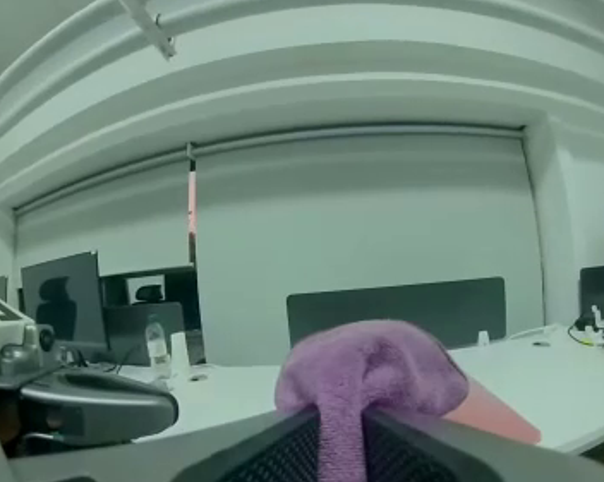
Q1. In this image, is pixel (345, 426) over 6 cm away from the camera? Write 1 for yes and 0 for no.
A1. 1

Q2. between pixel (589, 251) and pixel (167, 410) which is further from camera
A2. I think pixel (589, 251).

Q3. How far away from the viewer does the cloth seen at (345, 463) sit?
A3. Around 8.5 cm.

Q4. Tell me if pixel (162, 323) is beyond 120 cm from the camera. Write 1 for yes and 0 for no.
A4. 0

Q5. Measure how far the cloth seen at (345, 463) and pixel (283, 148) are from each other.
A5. The distance is about 128.2 cm.

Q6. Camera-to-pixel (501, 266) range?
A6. It's 100.1 cm away.

